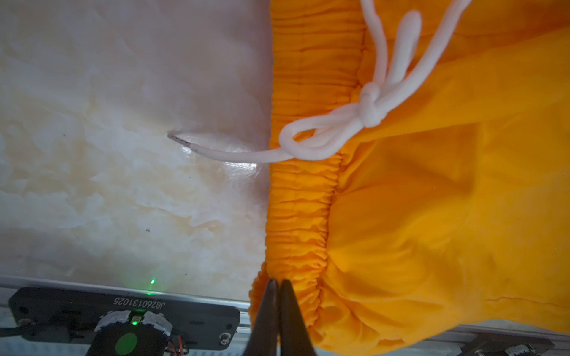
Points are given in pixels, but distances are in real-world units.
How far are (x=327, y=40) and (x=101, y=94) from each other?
127mm

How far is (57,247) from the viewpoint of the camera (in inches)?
6.24

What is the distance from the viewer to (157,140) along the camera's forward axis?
0.417 ft

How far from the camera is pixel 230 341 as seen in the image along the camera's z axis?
0.784ft

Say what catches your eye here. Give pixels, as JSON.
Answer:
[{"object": "white drawstring bow", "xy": [370, 107]}]

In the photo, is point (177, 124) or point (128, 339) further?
point (128, 339)

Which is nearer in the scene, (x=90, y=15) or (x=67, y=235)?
(x=90, y=15)

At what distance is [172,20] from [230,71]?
34 millimetres

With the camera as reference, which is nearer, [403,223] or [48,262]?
[403,223]

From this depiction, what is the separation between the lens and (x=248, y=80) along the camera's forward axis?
116 mm

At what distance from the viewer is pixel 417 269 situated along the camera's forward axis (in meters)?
0.133

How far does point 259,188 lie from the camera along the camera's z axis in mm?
153

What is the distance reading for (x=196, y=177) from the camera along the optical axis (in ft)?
0.467

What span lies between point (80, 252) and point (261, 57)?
0.201 metres

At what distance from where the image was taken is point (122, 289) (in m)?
0.189

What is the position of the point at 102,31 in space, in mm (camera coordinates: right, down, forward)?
(-87, -68, 99)

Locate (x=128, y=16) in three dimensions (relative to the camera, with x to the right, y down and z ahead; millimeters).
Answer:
(-73, -74, 97)
